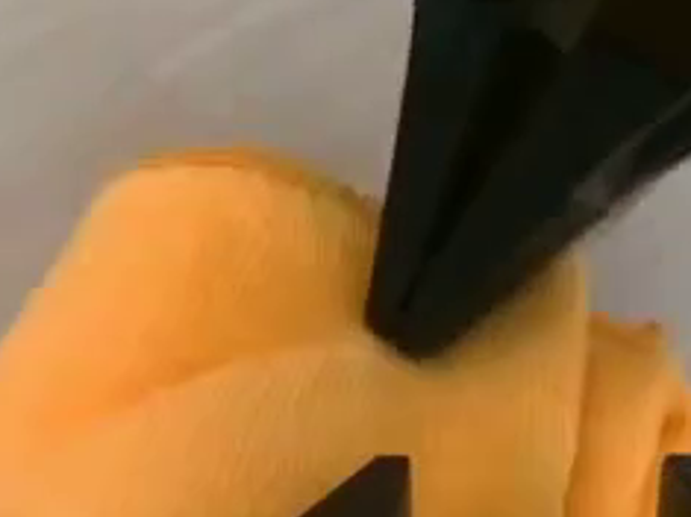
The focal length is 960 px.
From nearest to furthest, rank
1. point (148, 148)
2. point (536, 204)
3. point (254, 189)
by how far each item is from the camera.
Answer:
point (536, 204) < point (254, 189) < point (148, 148)

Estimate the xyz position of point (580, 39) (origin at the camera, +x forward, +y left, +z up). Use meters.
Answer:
(0.130, -0.032, 0.030)

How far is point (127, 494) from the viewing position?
13.1 centimetres

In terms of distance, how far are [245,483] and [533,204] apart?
2.24 inches

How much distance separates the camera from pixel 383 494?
92 millimetres

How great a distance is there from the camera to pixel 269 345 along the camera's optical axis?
149mm

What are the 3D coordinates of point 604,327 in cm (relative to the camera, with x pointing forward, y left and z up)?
(16.6, -4.6, -1.2)

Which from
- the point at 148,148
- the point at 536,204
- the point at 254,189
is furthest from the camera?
the point at 148,148

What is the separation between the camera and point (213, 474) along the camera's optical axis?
0.436 ft

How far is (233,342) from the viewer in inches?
5.83

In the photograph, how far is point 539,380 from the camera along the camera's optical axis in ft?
0.492

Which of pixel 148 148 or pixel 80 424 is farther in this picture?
pixel 148 148

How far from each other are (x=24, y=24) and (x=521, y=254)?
125mm

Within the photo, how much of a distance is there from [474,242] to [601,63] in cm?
3.2

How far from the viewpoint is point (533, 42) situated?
138mm

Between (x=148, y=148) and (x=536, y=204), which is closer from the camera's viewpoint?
(x=536, y=204)

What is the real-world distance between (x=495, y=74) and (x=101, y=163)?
8.8cm

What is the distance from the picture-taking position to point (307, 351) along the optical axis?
148mm

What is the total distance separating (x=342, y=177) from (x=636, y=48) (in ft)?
0.270

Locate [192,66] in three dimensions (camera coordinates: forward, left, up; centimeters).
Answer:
(21.1, 3.1, 4.0)

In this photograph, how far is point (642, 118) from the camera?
12.9 cm

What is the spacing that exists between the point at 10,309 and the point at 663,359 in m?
0.114
